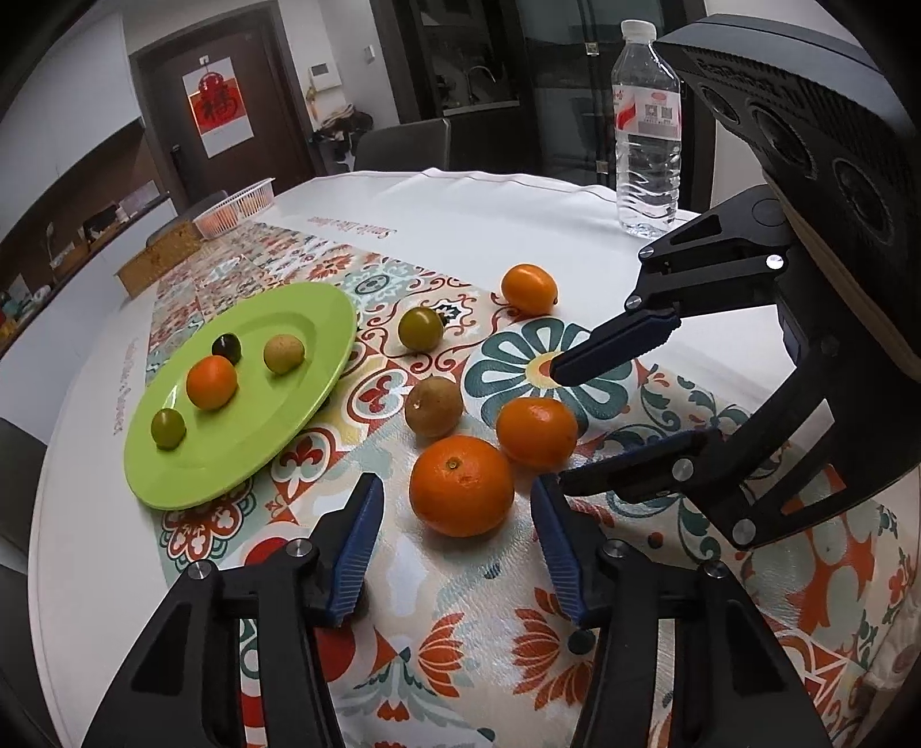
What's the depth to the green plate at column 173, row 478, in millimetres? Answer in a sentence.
The depth of the green plate at column 173, row 478 is 163 mm.

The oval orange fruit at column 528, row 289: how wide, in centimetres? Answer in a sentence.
Measured across, the oval orange fruit at column 528, row 289 comes to 3.6 cm.

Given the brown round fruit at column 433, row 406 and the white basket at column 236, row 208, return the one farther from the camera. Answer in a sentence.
Of the brown round fruit at column 433, row 406 and the white basket at column 236, row 208, the more remote from the camera is the white basket.

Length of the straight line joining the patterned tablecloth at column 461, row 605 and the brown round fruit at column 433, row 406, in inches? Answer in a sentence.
The direct distance between the patterned tablecloth at column 461, row 605 and the brown round fruit at column 433, row 406 works out to 3.4 in.

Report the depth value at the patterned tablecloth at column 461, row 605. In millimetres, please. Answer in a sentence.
Along the camera's viewing axis, the patterned tablecloth at column 461, row 605 is 116 mm out.

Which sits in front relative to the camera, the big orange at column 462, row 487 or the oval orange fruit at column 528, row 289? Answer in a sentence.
Checking the big orange at column 462, row 487 against the oval orange fruit at column 528, row 289, the one with less depth is the big orange.

